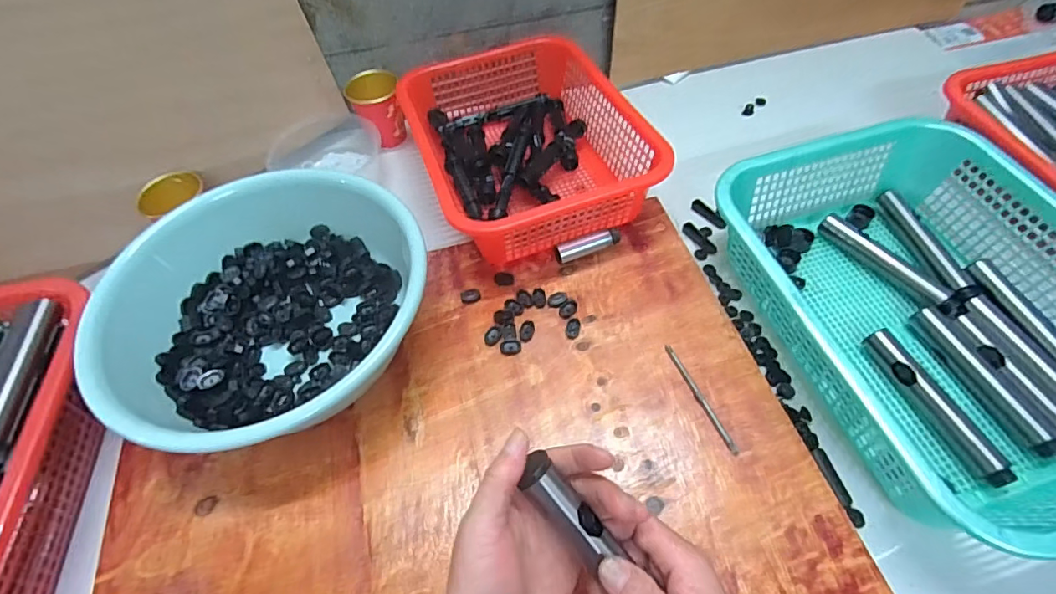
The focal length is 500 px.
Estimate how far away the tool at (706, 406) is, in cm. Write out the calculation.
Edge pixels: (665, 345), (737, 455)
Real size parallel to the image plane ≈ 12.4 cm
Size in the image = √((737 - 665)² + (455 - 345)²) = 131 px
Distance from the camera = focal length · real size / size in the image = 500 · 12.4 / 131 = 47.3 cm
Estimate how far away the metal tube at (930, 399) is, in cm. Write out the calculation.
Edge pixels: (869, 335), (1005, 485)
Real size parallel to the image plane ≈ 18.3 cm
Size in the image = √((1005 - 869)² + (485 - 335)²) = 202 px
Distance from the camera = focal length · real size / size in the image = 500 · 18.3 / 202 = 45.3 cm
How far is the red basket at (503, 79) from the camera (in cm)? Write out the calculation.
Edge pixels: (443, 217), (668, 141)
Real size parallel to the image plane ≈ 29.5 cm
Size in the image = √((668 - 443)² + (217 - 141)²) = 237 px
Distance from the camera = focal length · real size / size in the image = 500 · 29.5 / 237 = 62.2 cm
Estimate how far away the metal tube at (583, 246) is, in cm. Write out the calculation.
Edge pixels: (555, 257), (620, 234)
Real size parallel to the image plane ≈ 7.8 cm
Size in the image = √((620 - 555)² + (257 - 234)²) = 69 px
Distance from the camera = focal length · real size / size in the image = 500 · 7.8 / 69 = 56.5 cm
